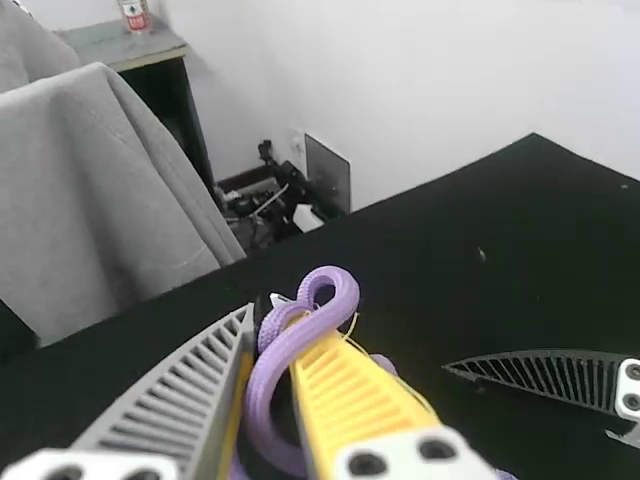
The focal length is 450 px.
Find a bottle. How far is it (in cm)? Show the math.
Pixel: (136, 17)
Edges: (123, 16), (149, 16)
Span in the image = 149 - 123 = 26 px
True span ≈ 9.6 cm
Depth = focal length × true span / span in the image = 450 × 9.6 / 26 = 166.2 cm
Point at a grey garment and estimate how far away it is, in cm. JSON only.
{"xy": [112, 220], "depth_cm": 68.7}
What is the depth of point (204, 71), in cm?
187.6
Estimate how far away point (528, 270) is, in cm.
58.3
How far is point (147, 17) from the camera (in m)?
1.79
